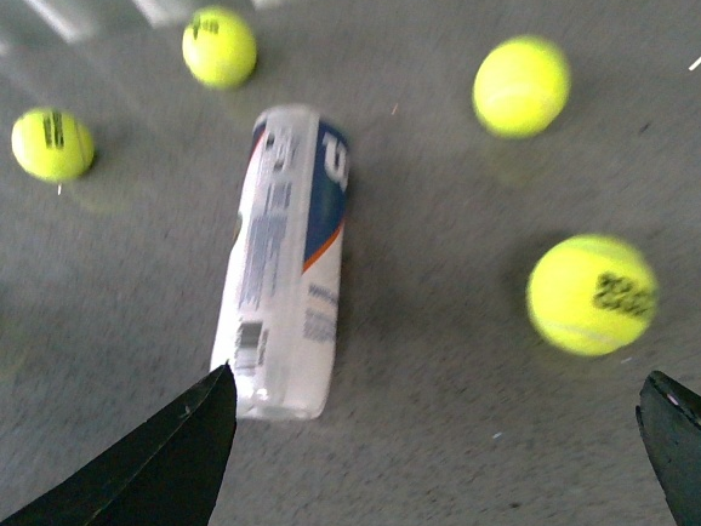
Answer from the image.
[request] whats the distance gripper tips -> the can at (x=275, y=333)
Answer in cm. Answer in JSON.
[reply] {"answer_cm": 19}
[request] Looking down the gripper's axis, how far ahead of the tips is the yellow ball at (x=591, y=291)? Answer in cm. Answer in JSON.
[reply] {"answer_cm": 13}
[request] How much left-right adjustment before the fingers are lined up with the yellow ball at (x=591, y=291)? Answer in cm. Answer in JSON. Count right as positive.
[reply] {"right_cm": 9}
